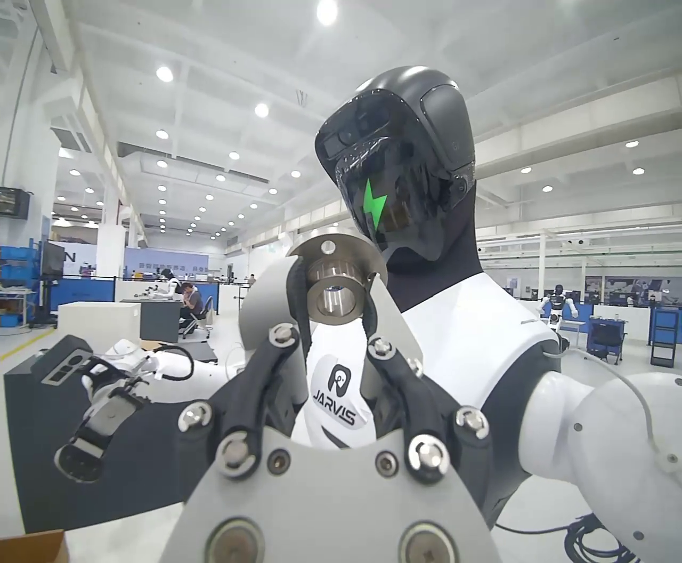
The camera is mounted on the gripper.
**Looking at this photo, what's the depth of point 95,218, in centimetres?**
The depth is 671.1 centimetres.

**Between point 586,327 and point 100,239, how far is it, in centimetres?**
The distance is about 1262.5 centimetres.

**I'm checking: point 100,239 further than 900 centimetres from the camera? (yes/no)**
no

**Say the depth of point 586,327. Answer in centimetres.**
About 629.2 centimetres.

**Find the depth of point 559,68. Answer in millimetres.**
3654 millimetres from the camera.

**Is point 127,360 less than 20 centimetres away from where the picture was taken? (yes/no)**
no

